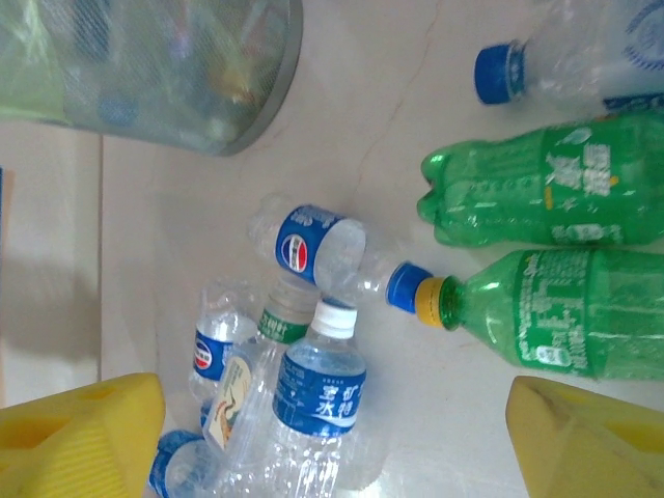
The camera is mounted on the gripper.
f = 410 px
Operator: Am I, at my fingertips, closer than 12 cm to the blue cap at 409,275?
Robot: Nope.
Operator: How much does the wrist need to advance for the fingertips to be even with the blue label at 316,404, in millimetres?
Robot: Roughly 129 mm.
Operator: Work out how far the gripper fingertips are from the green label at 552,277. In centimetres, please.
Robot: Around 13.6 cm, I'd say.
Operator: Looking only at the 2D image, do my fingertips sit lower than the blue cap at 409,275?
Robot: Yep.
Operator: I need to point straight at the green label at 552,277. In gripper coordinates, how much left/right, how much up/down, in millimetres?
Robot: You'd move 99 mm to the right and 22 mm down.
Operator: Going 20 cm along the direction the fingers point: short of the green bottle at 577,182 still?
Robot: Nope.
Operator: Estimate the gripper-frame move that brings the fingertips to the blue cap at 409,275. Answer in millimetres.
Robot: Measured from the fingertips in the gripper's frame, the blue cap at 409,275 lies 47 mm to the right, 58 mm down and 153 mm forward.
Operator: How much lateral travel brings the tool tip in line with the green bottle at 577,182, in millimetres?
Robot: Best guess: 105 mm to the right.
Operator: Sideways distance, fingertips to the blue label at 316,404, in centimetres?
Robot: About 1.2 cm to the left.
